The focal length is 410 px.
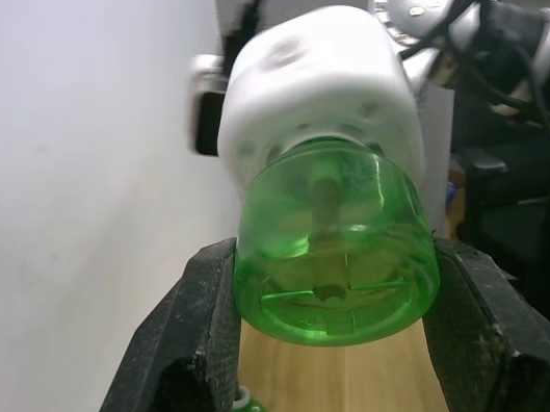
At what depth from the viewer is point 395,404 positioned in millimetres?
349

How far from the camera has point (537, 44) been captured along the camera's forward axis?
0.25 meters

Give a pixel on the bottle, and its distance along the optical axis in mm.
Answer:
[328, 255], 74 mm

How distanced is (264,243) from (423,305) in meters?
0.03

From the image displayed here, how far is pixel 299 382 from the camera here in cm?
37.7

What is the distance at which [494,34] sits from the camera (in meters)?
0.24

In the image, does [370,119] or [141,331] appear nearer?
[141,331]

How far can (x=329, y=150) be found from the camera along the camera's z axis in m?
0.09

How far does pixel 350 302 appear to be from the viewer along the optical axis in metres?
0.08

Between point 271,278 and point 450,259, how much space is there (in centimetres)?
3.5

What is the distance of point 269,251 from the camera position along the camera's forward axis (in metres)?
0.08

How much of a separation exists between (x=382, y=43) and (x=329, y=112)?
0.096ft

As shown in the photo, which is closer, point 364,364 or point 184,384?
point 184,384

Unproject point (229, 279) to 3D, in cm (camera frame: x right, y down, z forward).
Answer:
(-0.9, 1.4, 8.1)

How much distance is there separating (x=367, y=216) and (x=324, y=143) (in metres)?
0.02

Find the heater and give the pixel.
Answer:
(317, 88)

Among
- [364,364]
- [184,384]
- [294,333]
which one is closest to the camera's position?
[184,384]

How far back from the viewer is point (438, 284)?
0.252ft

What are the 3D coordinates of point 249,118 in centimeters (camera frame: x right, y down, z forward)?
(-0.6, -2.1, 10.0)
